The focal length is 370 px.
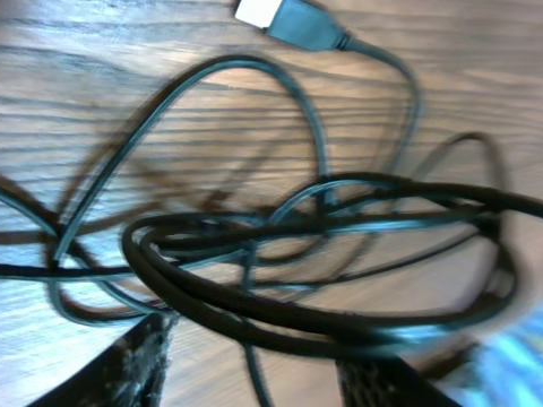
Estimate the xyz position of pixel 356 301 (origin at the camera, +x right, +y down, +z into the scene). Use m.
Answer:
(0.068, 0.078, 0.295)

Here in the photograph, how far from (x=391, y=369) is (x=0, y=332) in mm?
147

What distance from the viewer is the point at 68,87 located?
112 millimetres

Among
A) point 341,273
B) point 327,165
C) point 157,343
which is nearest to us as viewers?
point 157,343

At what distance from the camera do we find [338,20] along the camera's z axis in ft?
0.513

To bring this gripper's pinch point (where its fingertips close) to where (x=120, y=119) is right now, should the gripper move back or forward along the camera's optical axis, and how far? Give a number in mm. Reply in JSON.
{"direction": "forward", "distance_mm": 30}

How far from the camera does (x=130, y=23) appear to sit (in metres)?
0.113

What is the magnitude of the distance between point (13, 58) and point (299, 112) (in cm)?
11.0

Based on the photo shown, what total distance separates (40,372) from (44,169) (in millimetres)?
98

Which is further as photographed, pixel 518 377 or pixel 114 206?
pixel 518 377

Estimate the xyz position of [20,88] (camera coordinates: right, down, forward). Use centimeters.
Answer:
(-7.4, -3.4, 10.5)

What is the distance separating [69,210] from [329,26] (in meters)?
0.118

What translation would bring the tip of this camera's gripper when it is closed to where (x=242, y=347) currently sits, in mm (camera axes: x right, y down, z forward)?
(-14, 59, 141)

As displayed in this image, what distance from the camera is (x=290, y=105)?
0.537 feet

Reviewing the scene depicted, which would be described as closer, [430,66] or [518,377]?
[430,66]

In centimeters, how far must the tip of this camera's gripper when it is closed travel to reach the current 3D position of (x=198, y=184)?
7.9

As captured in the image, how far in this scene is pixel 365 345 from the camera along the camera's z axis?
0.074m

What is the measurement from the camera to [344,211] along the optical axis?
0.217m

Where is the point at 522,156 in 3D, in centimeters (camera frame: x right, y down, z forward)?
(22.6, -4.2, 33.9)

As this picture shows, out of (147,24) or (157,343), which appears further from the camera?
(147,24)

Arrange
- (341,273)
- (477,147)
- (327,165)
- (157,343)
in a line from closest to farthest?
(157,343) < (327,165) < (341,273) < (477,147)

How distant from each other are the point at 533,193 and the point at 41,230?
1.504 ft

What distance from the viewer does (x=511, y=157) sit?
32.8cm

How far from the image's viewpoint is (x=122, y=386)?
62mm

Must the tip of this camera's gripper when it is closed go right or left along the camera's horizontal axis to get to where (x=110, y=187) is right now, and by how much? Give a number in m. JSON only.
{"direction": "left", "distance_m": 0.055}

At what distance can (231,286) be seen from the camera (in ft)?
0.657

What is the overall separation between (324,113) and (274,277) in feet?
0.325
